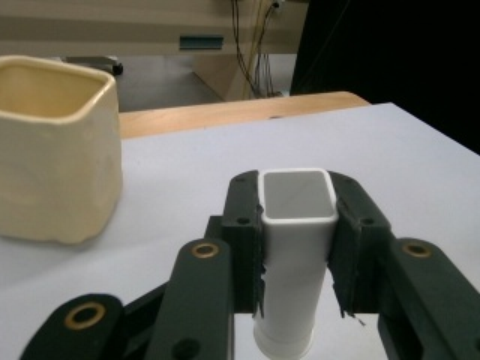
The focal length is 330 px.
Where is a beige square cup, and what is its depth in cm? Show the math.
Position in the image: (29, 108)
Edge pixels: (31, 57), (31, 239)
Size in pixels = 239 - 57 = 182 px
Physical size ~ 13.0 cm
Depth = focal length * physical size / size in pixels = 330 * 13.0 / 182 = 23.6 cm
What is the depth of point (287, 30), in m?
1.658
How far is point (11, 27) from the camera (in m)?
1.067
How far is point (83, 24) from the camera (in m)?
1.171
